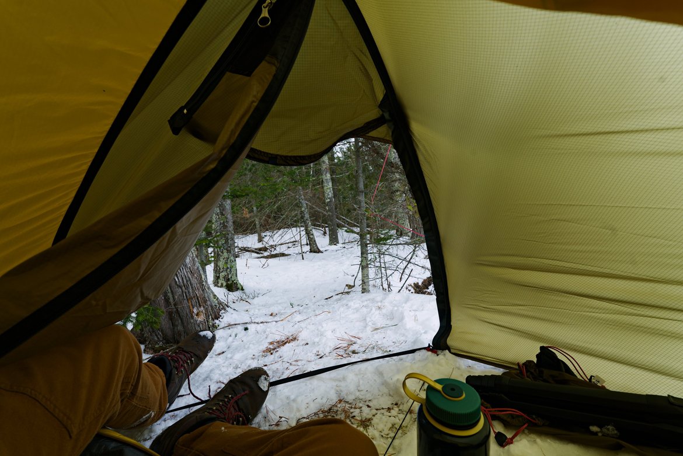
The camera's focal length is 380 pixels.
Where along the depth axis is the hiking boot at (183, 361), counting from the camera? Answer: 94.0 cm
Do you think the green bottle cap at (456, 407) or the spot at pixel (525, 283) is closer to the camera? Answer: The green bottle cap at (456, 407)
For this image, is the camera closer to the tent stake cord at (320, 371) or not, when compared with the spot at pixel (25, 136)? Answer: Nope
